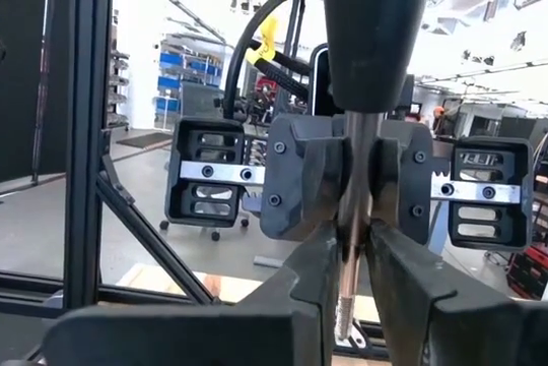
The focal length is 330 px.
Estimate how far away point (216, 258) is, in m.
2.20
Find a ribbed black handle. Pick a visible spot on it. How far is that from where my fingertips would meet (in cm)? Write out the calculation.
Where the fingertips would meet: pixel (347, 236), depth: about 10.9 cm
Ribbed black handle: pixel (373, 25), depth: about 6.9 cm
Forward = object depth - fingertip depth = 6.9 - 10.9 = -4.0 cm
Right of the fingertips: about 0.2 cm
Down from the fingertips: about -5.1 cm
Straight-line distance = sqrt(forward^2 + right^2 + down^2) = sqrt((-4.0)^2 + 0.2^2 + (-5.1)^2) = 6.5 cm
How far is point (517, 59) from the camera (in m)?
4.50
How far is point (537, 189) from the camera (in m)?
3.20
